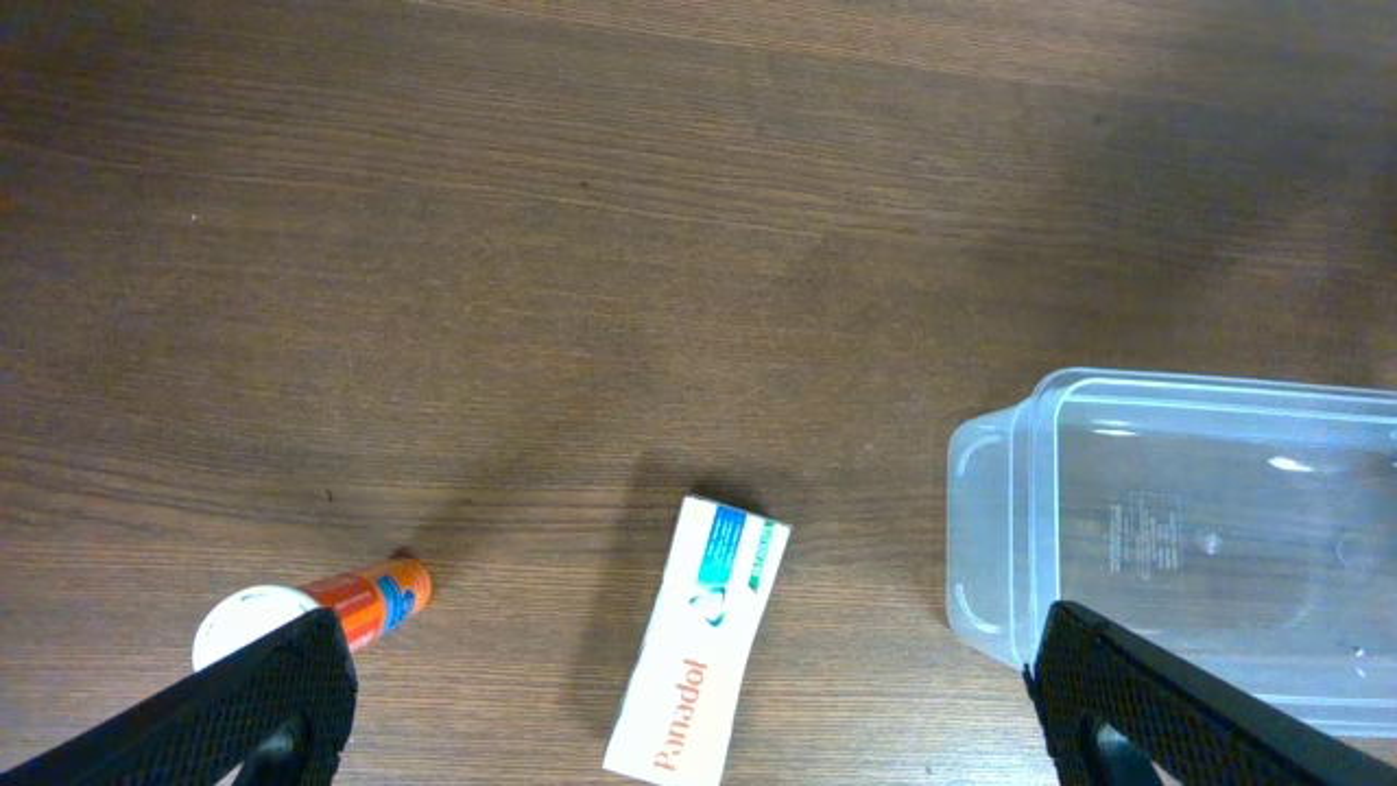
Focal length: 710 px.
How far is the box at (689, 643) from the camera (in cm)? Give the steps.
Real size: about 4.5 cm
Opposite edges: (647, 631), (745, 661)
Apparent size = sqrt((745 - 647)^2 + (661 - 631)^2) = 102 px
Distance = focal length * real size / apparent size = 710 * 4.5 / 102 = 31.3 cm
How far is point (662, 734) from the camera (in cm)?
30.0
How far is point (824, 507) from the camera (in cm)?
35.4
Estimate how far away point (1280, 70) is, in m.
0.432
